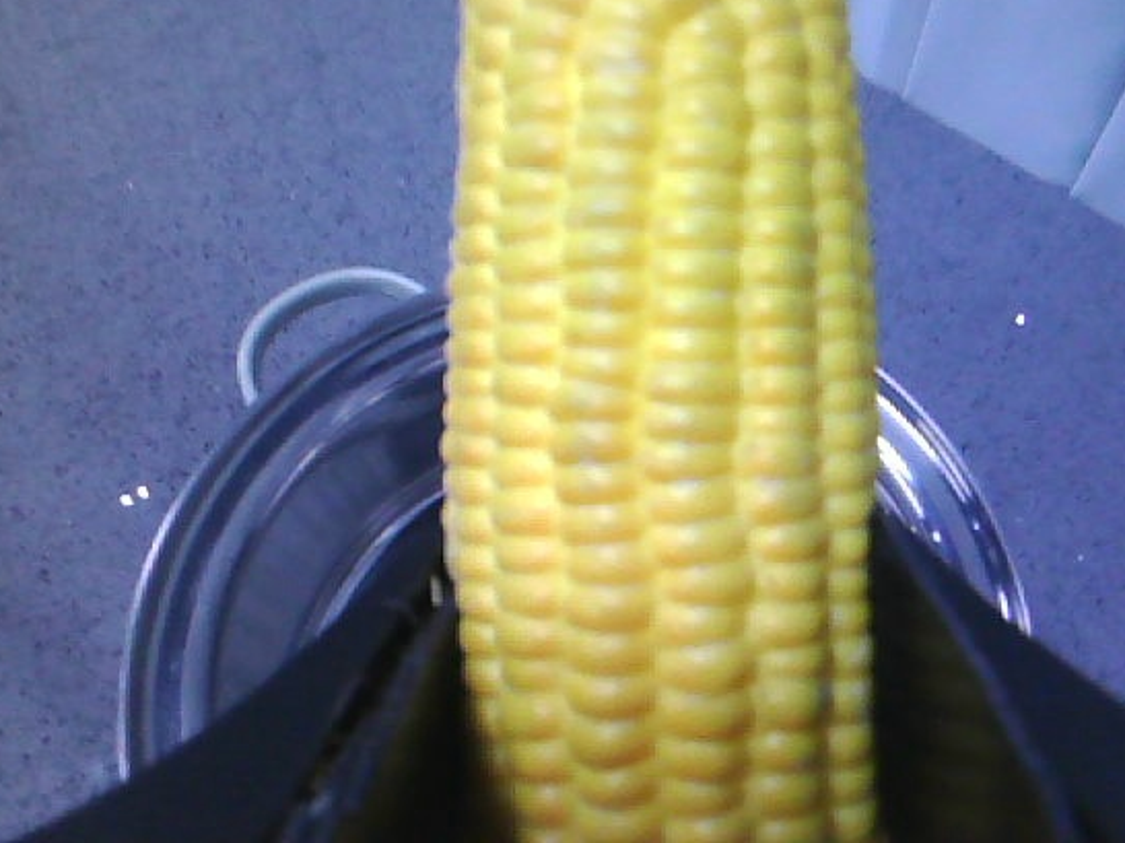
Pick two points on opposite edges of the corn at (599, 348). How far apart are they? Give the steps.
True size: about 4.1 cm
Edge pixels: (450, 348), (872, 348)
Size in the image = 872 - 450 = 422 px
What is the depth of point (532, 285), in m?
0.092
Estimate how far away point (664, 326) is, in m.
0.090
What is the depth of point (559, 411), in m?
0.090
